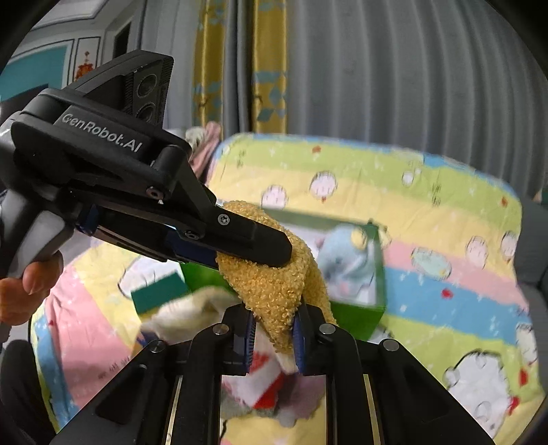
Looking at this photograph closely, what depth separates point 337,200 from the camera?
50.8 cm

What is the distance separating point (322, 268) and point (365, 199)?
0.925 feet

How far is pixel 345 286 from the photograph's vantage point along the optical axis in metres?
0.28

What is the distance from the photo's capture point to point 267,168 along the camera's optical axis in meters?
0.59

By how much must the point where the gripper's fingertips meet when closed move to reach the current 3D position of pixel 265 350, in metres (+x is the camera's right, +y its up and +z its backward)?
(-0.007, -0.065, -0.036)

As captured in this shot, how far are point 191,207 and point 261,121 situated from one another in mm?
1056

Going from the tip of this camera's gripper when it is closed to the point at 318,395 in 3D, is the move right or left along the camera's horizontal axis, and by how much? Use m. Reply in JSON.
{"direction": "right", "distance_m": 0.045}

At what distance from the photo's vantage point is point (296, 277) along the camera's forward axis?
4.20 inches

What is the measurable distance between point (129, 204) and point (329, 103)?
96.2 cm

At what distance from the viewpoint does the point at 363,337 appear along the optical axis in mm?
217

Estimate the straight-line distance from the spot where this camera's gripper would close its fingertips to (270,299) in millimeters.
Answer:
30

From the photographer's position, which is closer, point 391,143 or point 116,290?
point 116,290

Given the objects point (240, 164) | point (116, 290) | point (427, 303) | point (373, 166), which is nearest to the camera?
point (427, 303)

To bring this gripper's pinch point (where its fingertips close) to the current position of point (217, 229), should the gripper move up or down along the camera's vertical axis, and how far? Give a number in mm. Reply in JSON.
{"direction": "up", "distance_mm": 39}

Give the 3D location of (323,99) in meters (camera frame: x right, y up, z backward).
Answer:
(0.229, 0.606, -0.787)

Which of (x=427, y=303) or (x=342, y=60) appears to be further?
(x=342, y=60)

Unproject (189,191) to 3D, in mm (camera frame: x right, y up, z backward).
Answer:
(-30, 15, -71)

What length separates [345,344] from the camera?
0.228ft

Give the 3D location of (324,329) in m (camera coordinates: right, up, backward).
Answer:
(0.022, -0.040, -0.082)

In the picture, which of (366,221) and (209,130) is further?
(209,130)

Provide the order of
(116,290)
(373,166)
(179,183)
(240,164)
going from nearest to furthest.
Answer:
(179,183)
(116,290)
(373,166)
(240,164)

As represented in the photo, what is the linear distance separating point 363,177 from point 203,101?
1.02 m

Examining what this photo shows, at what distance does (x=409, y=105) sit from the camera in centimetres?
63.0

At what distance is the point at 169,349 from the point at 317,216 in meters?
0.34

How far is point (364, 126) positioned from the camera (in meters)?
0.76

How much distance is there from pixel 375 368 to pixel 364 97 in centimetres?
96.4

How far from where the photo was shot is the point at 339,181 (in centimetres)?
50.4
